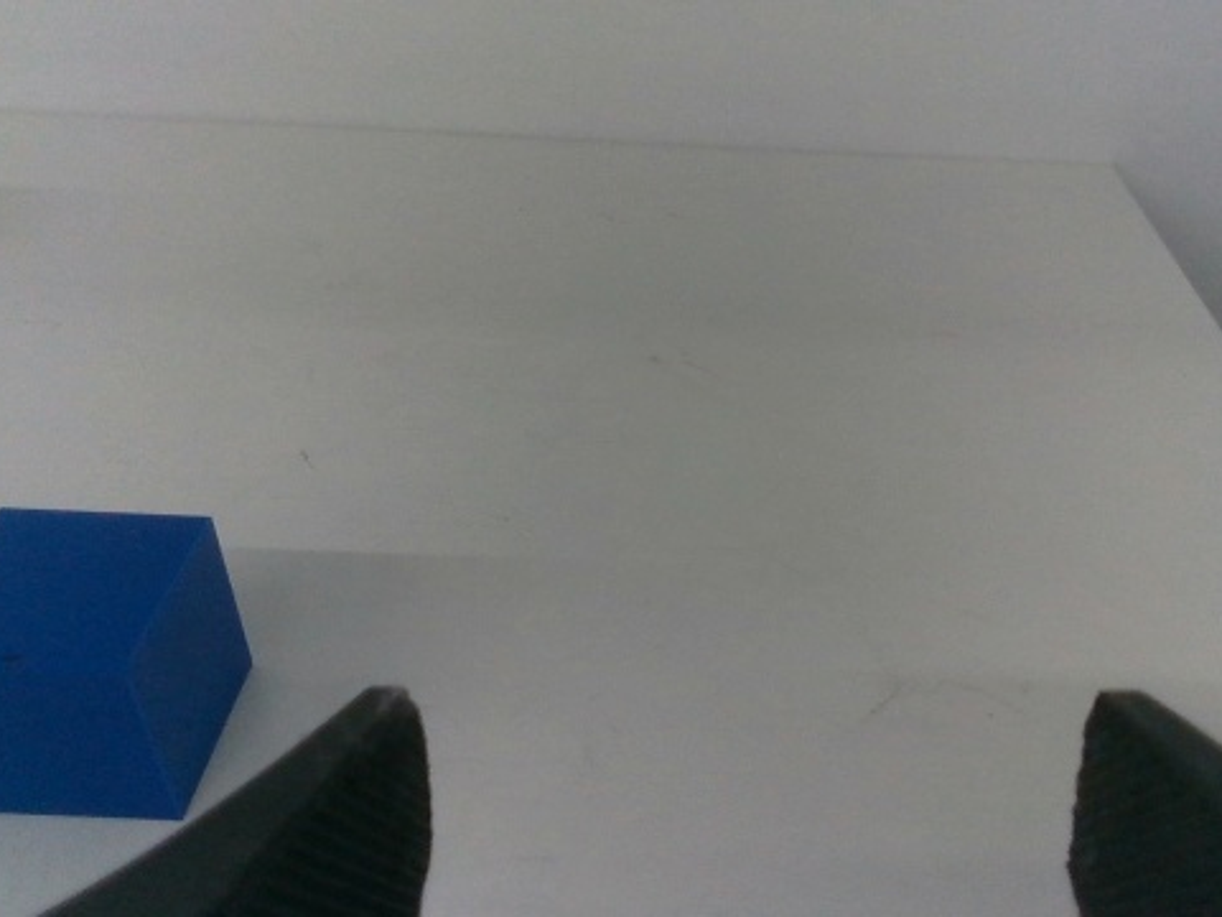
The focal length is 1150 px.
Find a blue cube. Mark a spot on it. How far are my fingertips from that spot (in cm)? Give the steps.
Where the fingertips would meet: at (762, 763), depth ~ 11.9 cm
Blue cube: at (67, 661), depth ~ 24.0 cm
Forward = object depth - fingertip depth = 24.0 - 11.9 = 12.1 cm
Right of the fingertips ~ -13.7 cm
Down from the fingertips ~ 1.1 cm
Straight-line distance = sqrt(forward**2 + right**2 + down**2) = sqrt(12.1**2 + (-13.7)**2 + 1.1**2) = 18.3 cm
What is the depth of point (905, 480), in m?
0.39
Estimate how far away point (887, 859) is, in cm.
26.8
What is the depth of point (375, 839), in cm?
10.1
